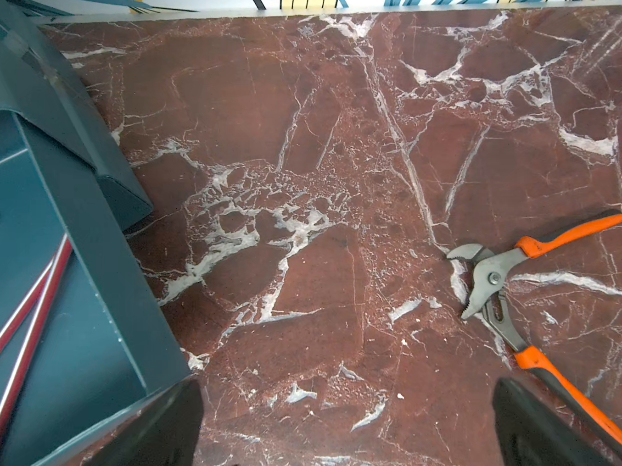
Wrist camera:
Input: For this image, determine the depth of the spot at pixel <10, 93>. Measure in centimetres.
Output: The depth is 19.1 cm.
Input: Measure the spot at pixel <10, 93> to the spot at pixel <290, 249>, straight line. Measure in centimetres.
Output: Best guess: 20.6 cm.
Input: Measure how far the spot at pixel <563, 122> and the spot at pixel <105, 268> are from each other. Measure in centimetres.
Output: Just about 44.3 cm.
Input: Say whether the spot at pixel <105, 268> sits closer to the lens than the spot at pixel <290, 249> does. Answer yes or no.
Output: yes
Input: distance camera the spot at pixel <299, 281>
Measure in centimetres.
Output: Roughly 29.4 cm.
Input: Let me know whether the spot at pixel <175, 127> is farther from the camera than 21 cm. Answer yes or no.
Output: yes
